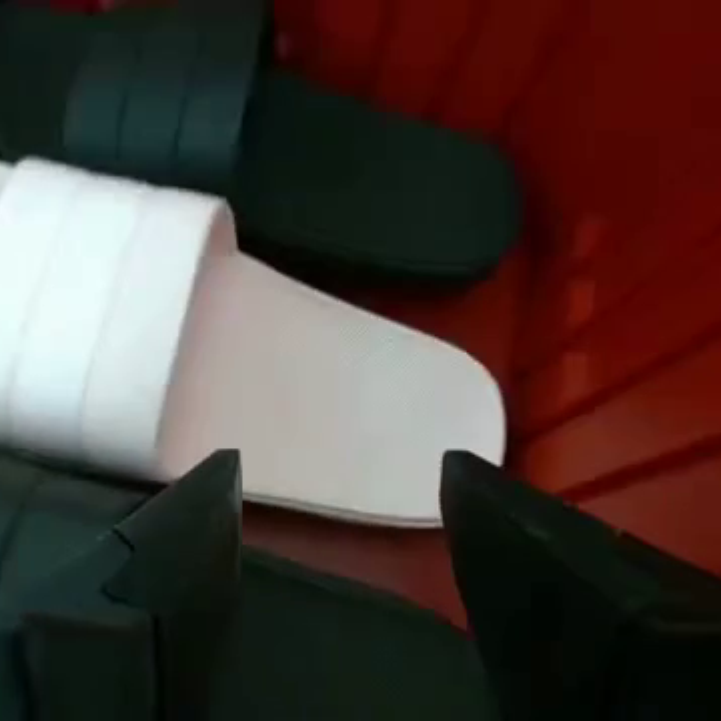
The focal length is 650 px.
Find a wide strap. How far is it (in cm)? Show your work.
Position in the image: (71, 309)
Edge pixels: (47, 451), (120, 180)
Size in pixels = √((120 − 47)² + (451 − 180)²) = 281 px
Real size ≈ 8.7 cm
Depth = focal length × real size / size in pixels = 650 × 8.7 / 281 = 20.1 cm
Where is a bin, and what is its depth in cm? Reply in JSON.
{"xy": [685, 327], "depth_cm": 20.6}
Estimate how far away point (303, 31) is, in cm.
25.9
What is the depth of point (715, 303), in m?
0.197
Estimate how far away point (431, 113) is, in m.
0.280
